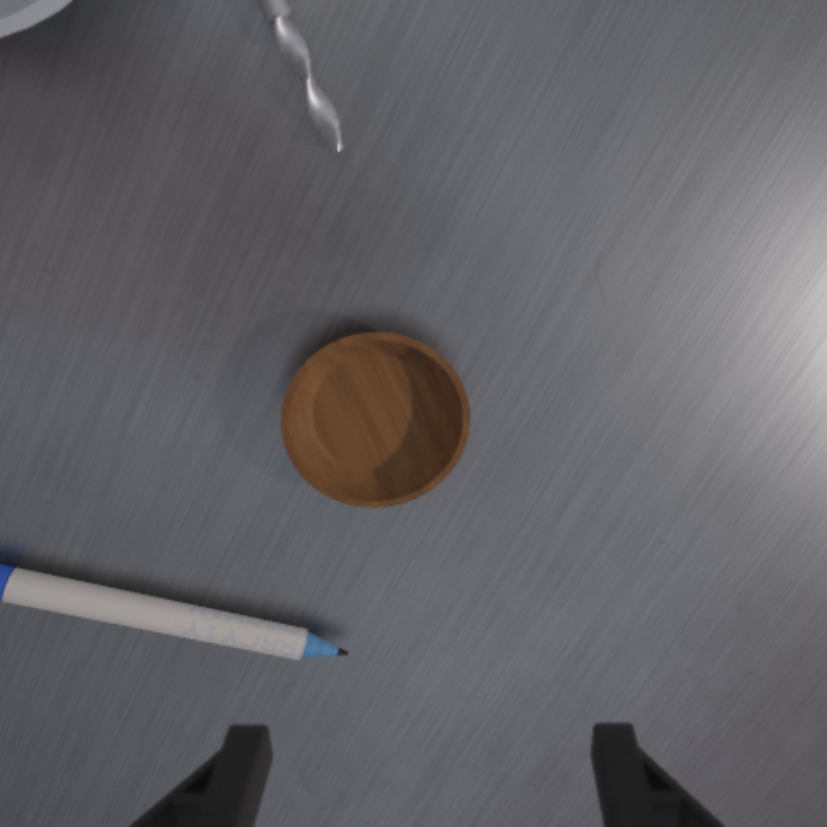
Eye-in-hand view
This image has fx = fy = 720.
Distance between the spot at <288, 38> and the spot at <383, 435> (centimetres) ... 11.8
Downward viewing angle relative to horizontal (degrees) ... 68
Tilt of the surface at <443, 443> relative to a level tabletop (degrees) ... 50
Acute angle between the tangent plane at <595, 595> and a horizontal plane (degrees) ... 0
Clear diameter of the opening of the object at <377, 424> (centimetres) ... 5.5
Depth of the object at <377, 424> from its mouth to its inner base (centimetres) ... 0.9
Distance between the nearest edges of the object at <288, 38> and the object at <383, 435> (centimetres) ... 5.1
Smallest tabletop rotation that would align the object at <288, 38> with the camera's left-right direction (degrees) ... 66
